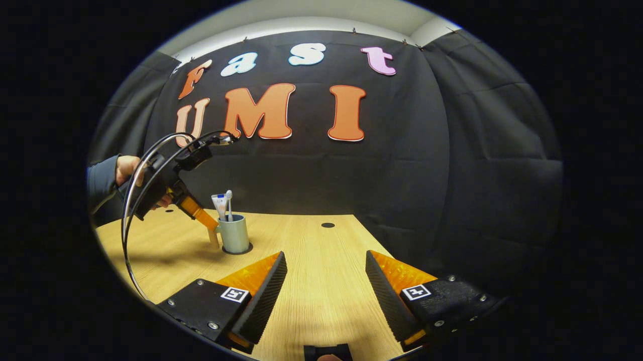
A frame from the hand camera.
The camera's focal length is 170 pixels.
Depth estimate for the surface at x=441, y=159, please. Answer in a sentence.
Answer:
The distance between the lens and the surface at x=441, y=159 is 62.6cm.
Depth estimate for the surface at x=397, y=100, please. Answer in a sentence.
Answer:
The distance between the lens and the surface at x=397, y=100 is 62.2cm.
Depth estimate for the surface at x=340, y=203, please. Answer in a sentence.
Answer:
The distance between the lens and the surface at x=340, y=203 is 72.2cm.
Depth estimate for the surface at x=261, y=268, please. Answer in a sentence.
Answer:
The distance between the lens and the surface at x=261, y=268 is 10.8cm.
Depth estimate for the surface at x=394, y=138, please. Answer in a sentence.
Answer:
The distance between the lens and the surface at x=394, y=138 is 66.2cm.
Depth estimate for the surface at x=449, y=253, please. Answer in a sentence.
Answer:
The distance between the lens and the surface at x=449, y=253 is 53.8cm.
